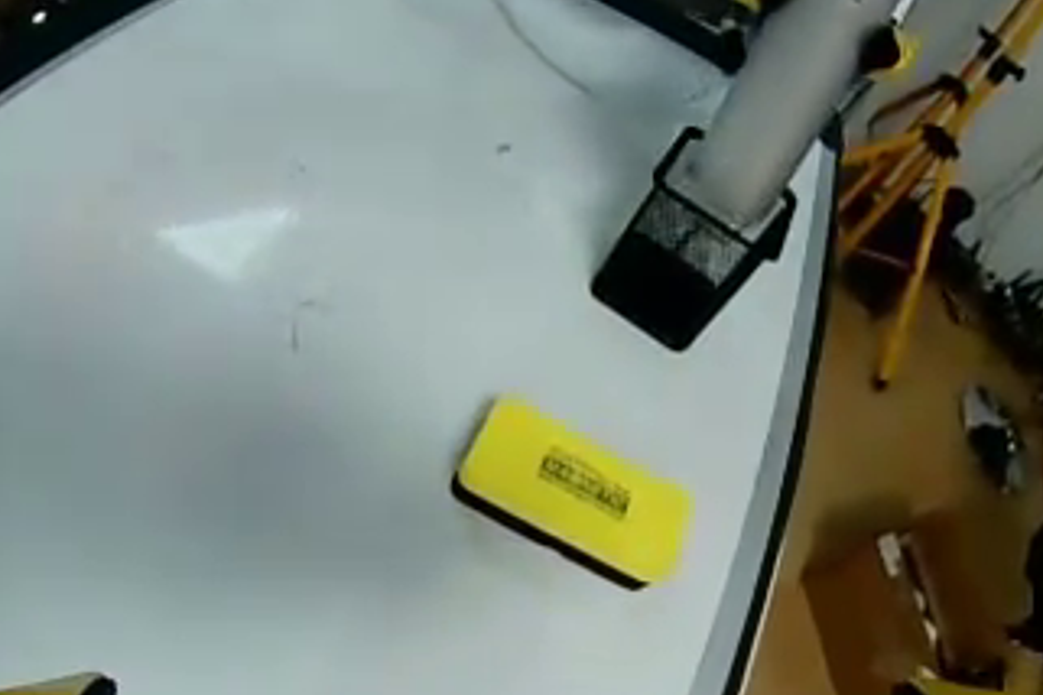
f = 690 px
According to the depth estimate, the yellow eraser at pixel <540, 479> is 0.313m from the camera.
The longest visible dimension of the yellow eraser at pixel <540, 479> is 0.110m.
